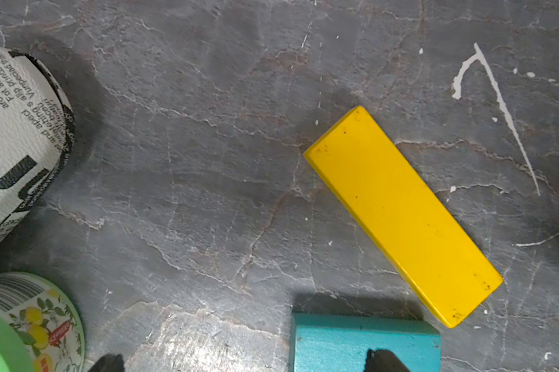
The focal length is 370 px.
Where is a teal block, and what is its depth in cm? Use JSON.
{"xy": [332, 343], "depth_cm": 15.3}
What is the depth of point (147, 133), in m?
0.17
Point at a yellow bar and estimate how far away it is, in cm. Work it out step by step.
Pixel: (358, 162)
Endpoints: (331, 129), (476, 307)
Span in pixels = sqrt((476 - 331)^2 + (307 - 129)^2) = 230 px
True span ≈ 9.2 cm
Distance = focal length * true span / span in pixels = 370 * 9.2 / 230 = 14.8 cm
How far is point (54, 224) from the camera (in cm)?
16.8
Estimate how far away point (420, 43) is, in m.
0.17
